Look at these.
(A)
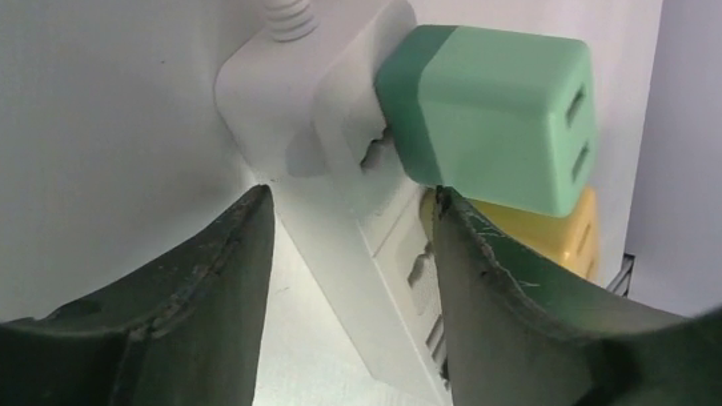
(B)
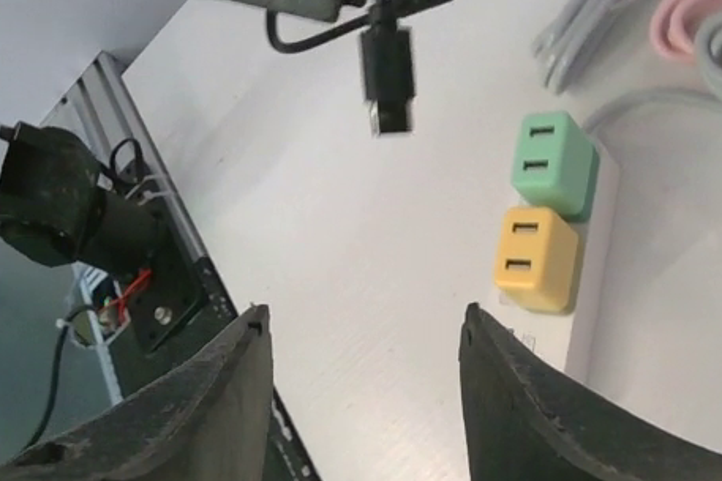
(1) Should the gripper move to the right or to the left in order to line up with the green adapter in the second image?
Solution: Right
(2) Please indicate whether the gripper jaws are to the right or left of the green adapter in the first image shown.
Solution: Left
